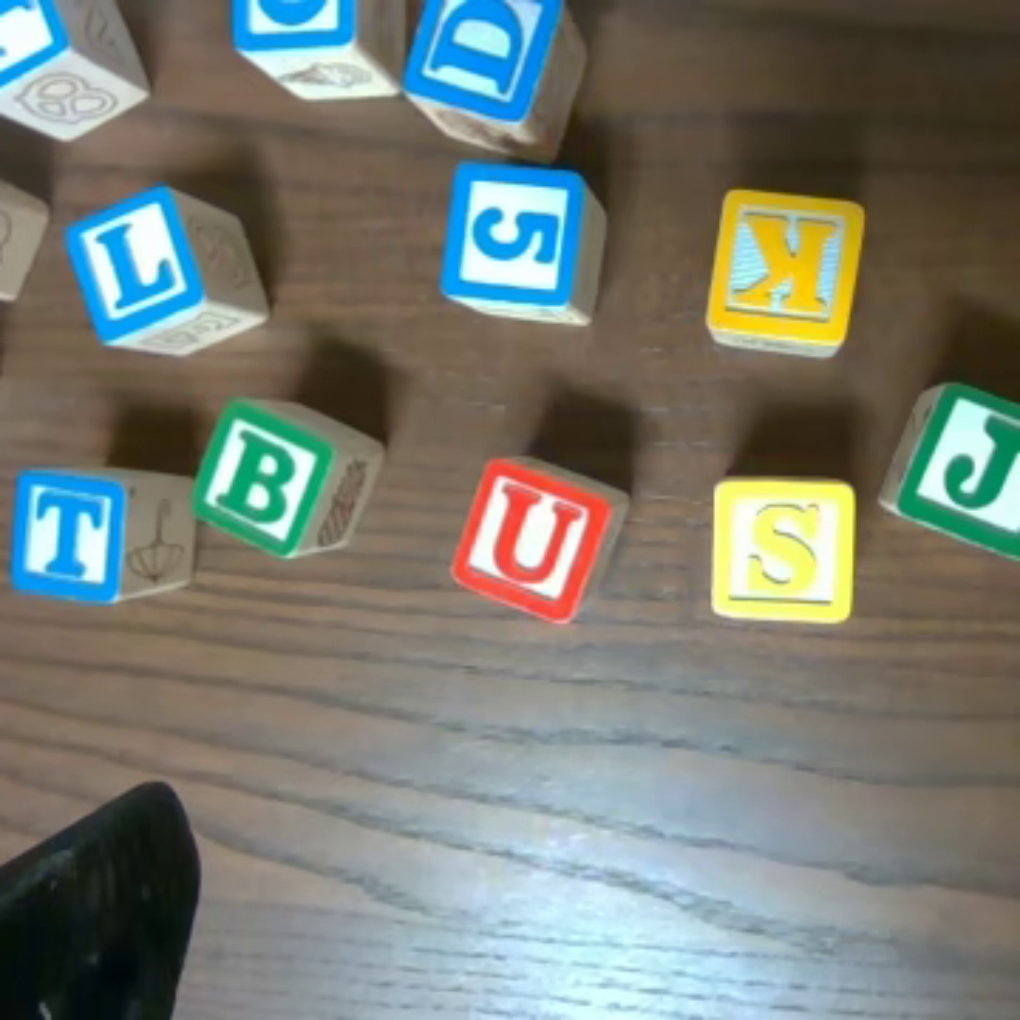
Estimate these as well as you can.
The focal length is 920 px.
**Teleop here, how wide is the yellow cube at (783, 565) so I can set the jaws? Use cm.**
2.9cm.

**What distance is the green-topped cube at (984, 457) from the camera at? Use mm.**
191mm.

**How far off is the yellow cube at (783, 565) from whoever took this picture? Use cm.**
19.9cm.

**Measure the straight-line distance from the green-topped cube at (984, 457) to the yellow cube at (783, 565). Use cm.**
4.7cm.

